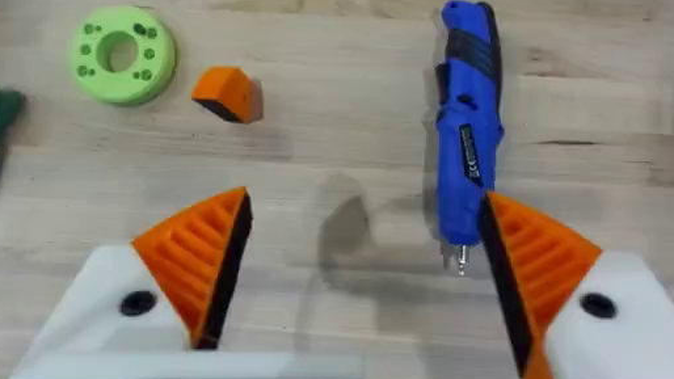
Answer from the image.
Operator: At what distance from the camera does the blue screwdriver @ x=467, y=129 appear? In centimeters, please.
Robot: 37.4
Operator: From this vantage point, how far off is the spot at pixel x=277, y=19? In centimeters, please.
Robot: 43.6
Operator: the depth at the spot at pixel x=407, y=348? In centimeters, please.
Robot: 41.1
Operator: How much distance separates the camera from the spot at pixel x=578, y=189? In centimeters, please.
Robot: 40.7
